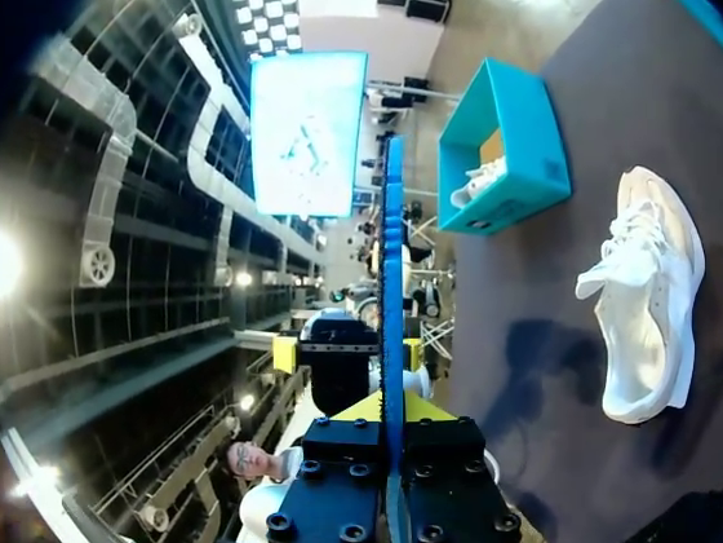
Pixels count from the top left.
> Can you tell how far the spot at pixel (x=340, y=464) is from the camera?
The depth at the spot at pixel (x=340, y=464) is 0.07 m.
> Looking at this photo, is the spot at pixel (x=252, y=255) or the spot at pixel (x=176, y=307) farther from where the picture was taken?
Ranking the spot at pixel (x=252, y=255) and the spot at pixel (x=176, y=307) by depth, the farther comes out as the spot at pixel (x=252, y=255).
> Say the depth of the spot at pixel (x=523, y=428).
The z-distance from the camera to the spot at pixel (x=523, y=428) is 0.42 m.
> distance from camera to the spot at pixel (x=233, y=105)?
The camera's distance to the spot at pixel (x=233, y=105) comes out to 4.22 m.
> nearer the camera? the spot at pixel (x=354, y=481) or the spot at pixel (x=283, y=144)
Of the spot at pixel (x=354, y=481) and the spot at pixel (x=283, y=144), the shallower in depth is the spot at pixel (x=354, y=481).
